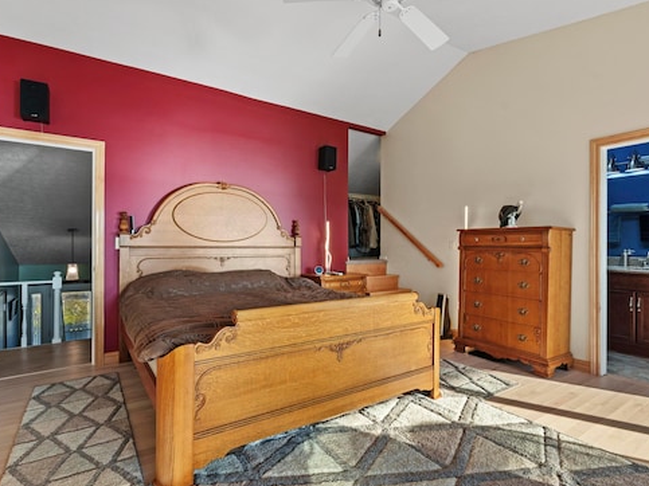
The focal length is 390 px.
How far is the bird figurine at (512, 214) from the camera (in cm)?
370.7
